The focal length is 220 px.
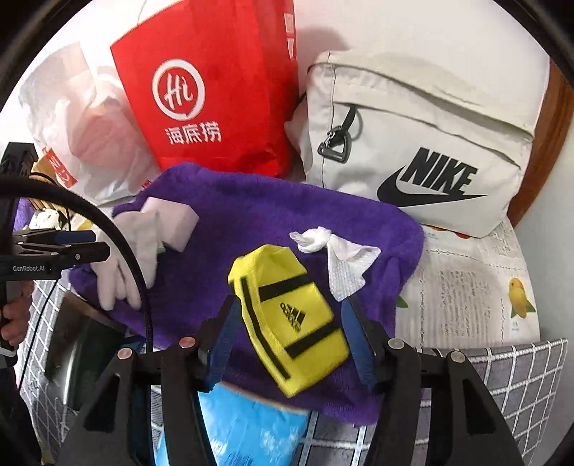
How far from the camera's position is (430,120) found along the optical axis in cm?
16.9

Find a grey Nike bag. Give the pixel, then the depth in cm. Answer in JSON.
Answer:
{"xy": [423, 143], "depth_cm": 18.0}

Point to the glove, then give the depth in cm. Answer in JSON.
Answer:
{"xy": [145, 252], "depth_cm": 20.0}

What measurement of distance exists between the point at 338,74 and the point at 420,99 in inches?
3.61

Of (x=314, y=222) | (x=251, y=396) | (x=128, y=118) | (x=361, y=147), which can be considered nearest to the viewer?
(x=251, y=396)

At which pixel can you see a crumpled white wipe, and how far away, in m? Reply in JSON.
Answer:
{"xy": [337, 258], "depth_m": 0.205}

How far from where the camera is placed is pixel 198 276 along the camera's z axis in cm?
22.0

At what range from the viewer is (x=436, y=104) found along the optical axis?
0.162 metres

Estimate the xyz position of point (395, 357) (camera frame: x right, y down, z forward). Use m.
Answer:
(0.037, 0.041, 0.066)

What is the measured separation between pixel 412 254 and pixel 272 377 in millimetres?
160

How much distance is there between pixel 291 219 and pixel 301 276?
9.1 centimetres

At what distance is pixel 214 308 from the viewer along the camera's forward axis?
0.197m

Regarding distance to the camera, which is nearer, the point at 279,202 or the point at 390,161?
the point at 390,161

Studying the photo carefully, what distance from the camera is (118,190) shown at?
291 millimetres

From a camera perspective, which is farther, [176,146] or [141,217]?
[176,146]

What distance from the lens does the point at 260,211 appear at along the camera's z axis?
26.4cm

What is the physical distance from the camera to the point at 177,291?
0.209 metres

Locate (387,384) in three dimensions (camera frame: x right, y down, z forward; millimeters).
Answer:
(33, 49, 60)

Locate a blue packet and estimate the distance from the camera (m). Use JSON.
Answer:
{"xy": [251, 430], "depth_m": 0.095}

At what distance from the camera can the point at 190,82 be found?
0.182 metres

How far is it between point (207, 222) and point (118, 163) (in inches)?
8.45
